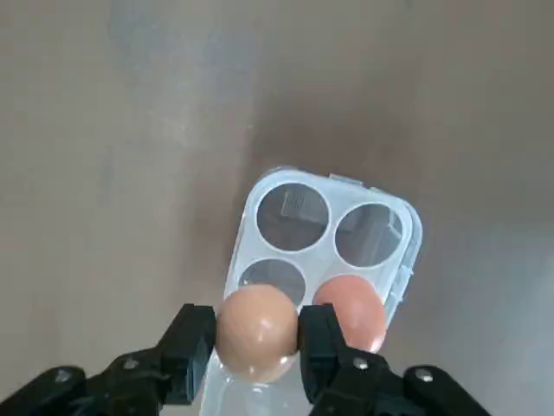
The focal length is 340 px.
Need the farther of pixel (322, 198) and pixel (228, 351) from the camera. pixel (322, 198)
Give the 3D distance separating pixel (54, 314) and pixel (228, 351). 0.167 meters
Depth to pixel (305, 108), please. 0.201 meters
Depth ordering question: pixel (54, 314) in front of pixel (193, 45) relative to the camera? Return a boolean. false
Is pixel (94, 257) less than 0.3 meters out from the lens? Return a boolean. true
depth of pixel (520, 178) 0.220 meters
